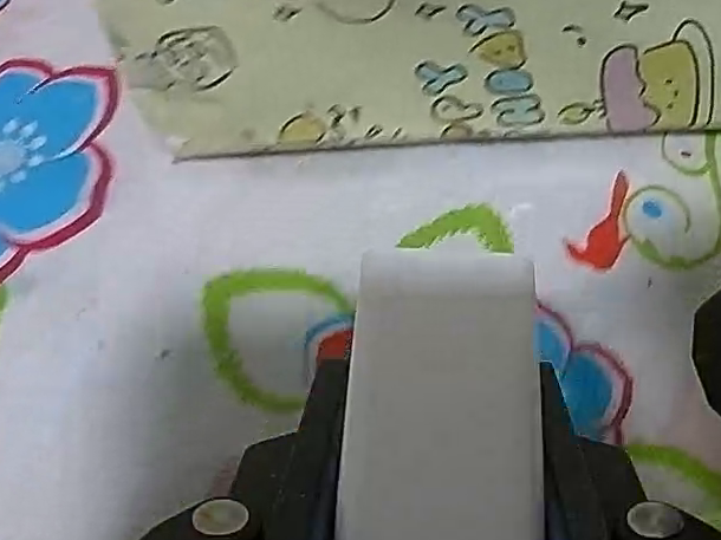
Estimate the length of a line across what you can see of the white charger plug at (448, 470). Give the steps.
True size ~ 2.5 cm
Endpoints: (338, 470), (543, 470)
Size in the image = 543 - 338 = 205 px
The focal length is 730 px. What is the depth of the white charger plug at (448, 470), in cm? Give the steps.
Distance from the camera = focal length * true size / size in the image = 730 * 2.5 / 205 = 8.9 cm
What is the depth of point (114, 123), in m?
0.207
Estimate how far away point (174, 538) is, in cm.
7.1
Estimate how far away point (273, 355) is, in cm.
15.9
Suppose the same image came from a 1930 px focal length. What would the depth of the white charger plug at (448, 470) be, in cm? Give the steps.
Distance from the camera = focal length * true size / size in the image = 1930 * 2.5 / 205 = 23.5 cm
